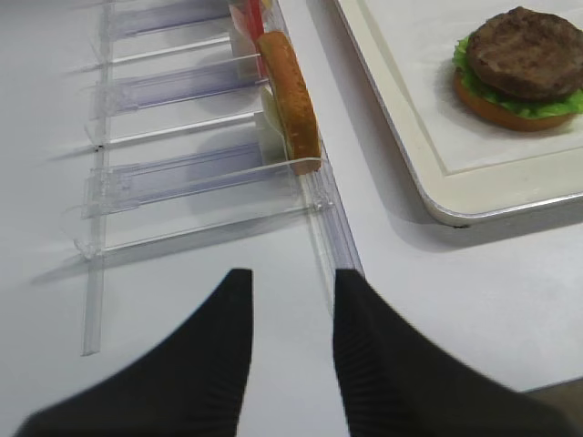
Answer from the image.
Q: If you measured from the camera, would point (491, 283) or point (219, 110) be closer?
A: Point (491, 283)
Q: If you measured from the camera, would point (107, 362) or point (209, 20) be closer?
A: Point (107, 362)
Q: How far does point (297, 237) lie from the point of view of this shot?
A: 326 millimetres
